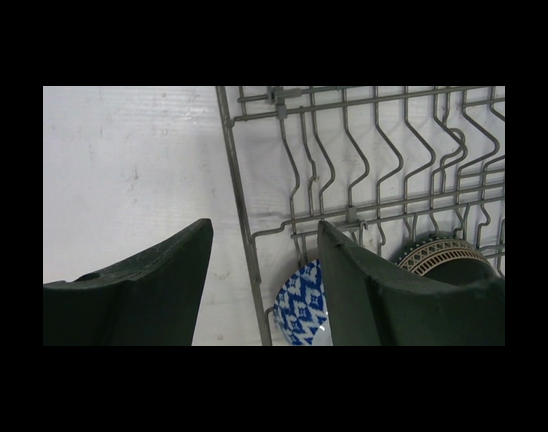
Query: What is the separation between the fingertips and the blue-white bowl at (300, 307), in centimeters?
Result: 13.1 centimetres
